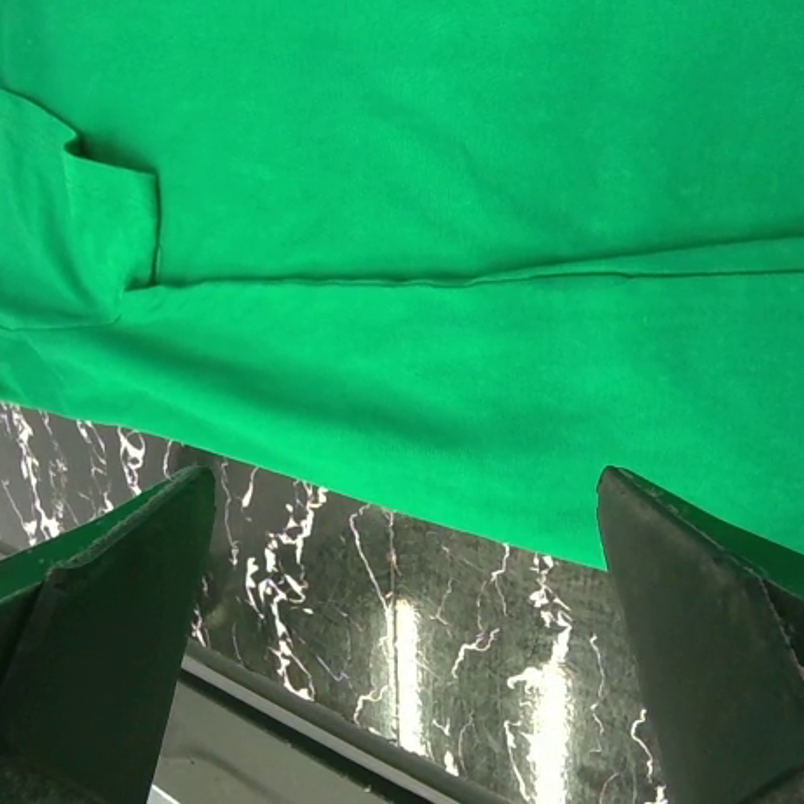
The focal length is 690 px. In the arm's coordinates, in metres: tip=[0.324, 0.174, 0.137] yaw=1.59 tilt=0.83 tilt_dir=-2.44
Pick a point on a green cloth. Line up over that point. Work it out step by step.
Green cloth: at (433, 245)
Where the gripper would land: (600, 374)
Error right in the picture ≈ -0.070 m
Error up in the picture ≈ 0.044 m
Picture right, in the arm's axes = (cos(yaw), sin(yaw)) = (cos(1.59), sin(1.59)) = (-0.019, 1.000)
Picture up, in the arm's axes = (-sin(yaw), cos(yaw)) = (-1.000, -0.019)
Move = error right × picture right + error up × picture up = -0.070 × (-0.019, 1.000) + 0.044 × (-1.000, -0.019) = (-0.043, -0.071) m
New position = tip + move = (0.324, 0.174) + (-0.043, -0.071) = (0.281, 0.103) m
Length of the move = √((-0.043)² + (-0.071)²) = 0.083 m
Already lined up (within 0.02 m)? 0.083 ≥ 0.02, so no
